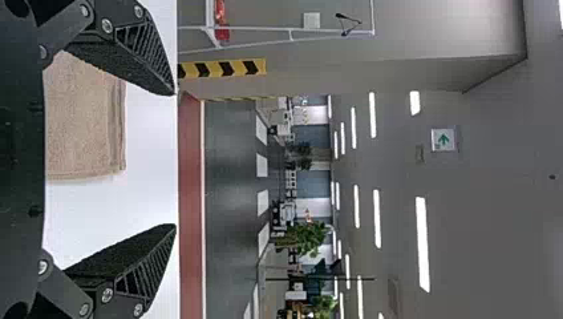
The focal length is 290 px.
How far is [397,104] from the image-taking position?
16.113 feet

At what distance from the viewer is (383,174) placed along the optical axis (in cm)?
595.7

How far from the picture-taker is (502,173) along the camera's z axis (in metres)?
2.37

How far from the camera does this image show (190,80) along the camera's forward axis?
95.95 inches

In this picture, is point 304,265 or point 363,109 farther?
point 304,265

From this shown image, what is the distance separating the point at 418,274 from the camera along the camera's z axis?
13.734ft

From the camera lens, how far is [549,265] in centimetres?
195.8

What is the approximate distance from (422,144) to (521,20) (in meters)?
2.02

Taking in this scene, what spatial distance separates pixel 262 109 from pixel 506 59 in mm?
5325

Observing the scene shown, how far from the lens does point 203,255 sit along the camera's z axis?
9.988 ft

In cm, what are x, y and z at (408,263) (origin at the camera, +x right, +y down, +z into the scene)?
(195.6, 168.6, 458.0)

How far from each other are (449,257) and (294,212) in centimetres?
669.8

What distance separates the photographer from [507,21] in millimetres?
2087

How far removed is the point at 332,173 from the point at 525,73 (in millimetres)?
7815

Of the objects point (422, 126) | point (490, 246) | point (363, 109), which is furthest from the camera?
point (363, 109)

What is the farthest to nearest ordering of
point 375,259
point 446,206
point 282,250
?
1. point 282,250
2. point 375,259
3. point 446,206

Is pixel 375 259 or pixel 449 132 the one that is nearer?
pixel 449 132

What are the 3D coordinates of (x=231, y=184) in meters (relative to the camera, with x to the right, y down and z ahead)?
(-0.811, 0.386, 4.325)

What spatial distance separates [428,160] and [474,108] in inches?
46.09

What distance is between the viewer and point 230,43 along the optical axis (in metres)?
2.21

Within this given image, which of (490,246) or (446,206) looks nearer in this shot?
(490,246)

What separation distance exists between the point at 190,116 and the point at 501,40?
2656mm

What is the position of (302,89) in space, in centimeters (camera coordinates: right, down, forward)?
(15.5, -65.3, 275.0)
